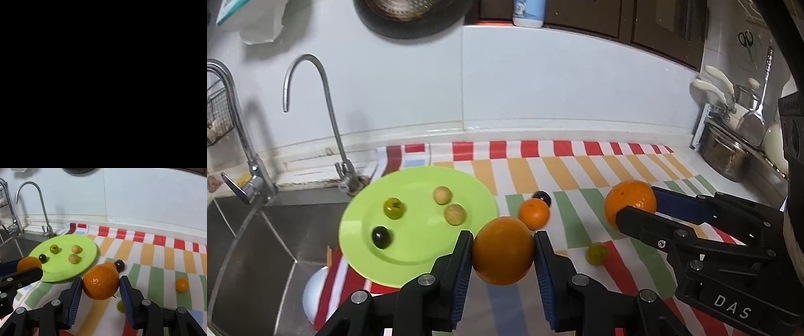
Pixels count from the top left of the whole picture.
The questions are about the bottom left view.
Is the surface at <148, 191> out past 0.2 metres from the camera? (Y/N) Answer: Y
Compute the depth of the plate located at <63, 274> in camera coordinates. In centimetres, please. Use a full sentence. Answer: Relative to the camera, the plate located at <63, 274> sits at a depth of 28.9 centimetres.
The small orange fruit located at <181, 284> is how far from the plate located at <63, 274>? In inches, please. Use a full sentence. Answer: From the plate located at <63, 274> to the small orange fruit located at <181, 284> it is 10.9 inches.
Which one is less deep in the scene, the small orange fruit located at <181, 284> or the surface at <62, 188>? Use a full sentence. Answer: Out of the small orange fruit located at <181, 284> and the surface at <62, 188>, closest to the camera is the small orange fruit located at <181, 284>.
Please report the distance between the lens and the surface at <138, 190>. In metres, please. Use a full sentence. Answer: The camera sees the surface at <138, 190> at a depth of 0.354 metres.
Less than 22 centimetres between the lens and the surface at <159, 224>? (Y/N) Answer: N
